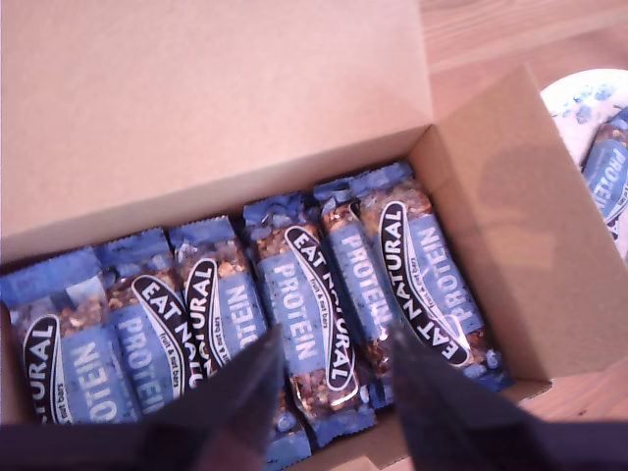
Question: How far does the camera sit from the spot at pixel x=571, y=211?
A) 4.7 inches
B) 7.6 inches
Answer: B) 7.6 inches

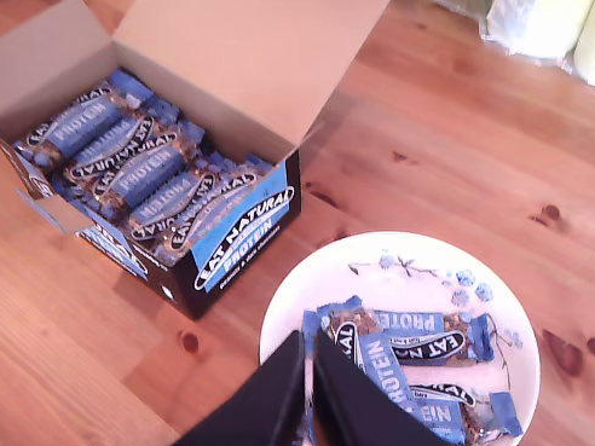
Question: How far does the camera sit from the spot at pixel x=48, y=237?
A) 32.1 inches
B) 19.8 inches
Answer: B) 19.8 inches

